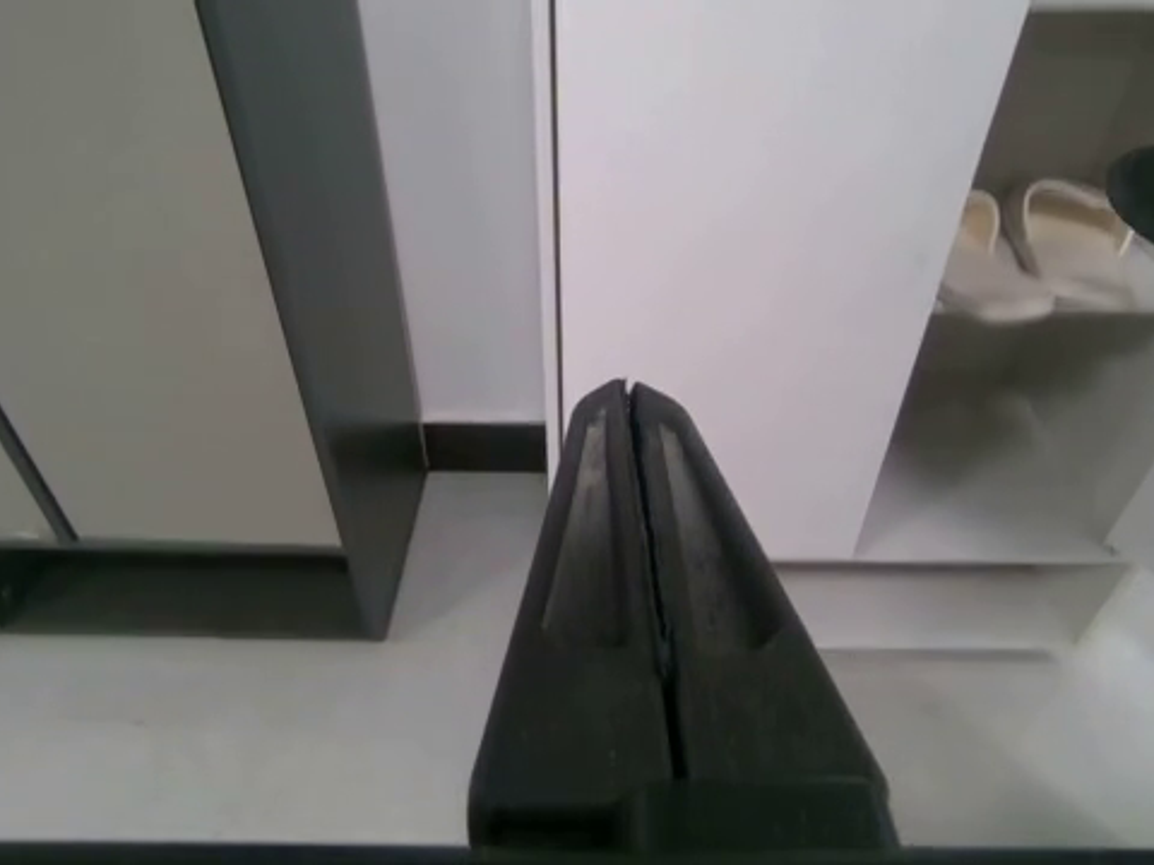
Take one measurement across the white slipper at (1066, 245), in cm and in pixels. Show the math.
Actual size ≈ 8.6 cm
Edges: (1015, 249), (1130, 241)
Size in the image = √((1130 − 1015)² + (249 − 241)²) = 115 px
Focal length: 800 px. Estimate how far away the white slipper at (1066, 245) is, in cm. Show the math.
Depth = focal length × actual size ÷ size in the image = 800 × 8.6 ÷ 115 = 59.8 cm
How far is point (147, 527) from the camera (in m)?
0.641
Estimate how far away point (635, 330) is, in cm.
49.8
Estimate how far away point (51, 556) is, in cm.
78.5
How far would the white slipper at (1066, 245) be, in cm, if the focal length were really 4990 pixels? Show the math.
Depth = focal length × actual size ÷ size in the image = 4990 × 8.6 ÷ 115 = 373.2 cm
